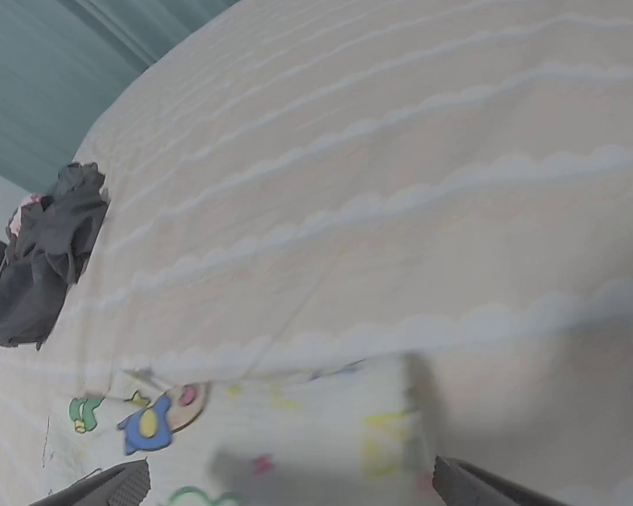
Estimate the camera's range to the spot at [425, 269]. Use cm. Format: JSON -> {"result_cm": 14.1}
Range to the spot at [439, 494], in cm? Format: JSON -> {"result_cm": 7.8}
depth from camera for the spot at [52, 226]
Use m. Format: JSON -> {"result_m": 0.351}
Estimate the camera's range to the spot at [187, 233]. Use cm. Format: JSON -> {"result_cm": 25.2}
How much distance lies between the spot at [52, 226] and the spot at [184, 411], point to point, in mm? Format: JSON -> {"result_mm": 424}
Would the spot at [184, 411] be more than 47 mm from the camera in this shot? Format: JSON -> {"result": true}
